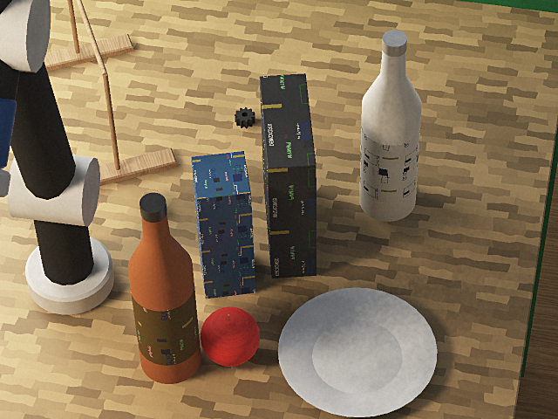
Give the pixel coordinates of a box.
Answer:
[289,175]

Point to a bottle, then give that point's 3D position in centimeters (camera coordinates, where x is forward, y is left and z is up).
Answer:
[163, 298], at (197.5, 13.4, -10.4)

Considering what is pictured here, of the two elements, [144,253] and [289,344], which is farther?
[289,344]

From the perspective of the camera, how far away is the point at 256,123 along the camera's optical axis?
2392mm

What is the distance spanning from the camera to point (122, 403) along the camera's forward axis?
6.854 feet

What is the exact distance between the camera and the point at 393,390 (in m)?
2.082

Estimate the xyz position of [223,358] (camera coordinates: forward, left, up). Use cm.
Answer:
(208.3, 6.8, -18.2)

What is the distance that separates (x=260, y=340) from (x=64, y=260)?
0.266 metres

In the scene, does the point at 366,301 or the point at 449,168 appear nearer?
the point at 366,301

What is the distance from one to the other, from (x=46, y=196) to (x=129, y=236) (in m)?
0.255

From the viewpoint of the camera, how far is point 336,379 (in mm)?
2102

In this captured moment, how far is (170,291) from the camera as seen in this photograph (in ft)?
6.459

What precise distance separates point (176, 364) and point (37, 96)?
408mm

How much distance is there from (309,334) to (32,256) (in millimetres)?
374

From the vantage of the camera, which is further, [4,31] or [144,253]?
[144,253]

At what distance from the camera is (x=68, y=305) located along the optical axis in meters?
2.161

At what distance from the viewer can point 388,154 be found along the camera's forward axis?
2.170 meters

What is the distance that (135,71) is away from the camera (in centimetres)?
246.5

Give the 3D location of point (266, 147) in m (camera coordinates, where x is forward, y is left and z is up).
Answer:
(2.070, 0.015, 0.076)
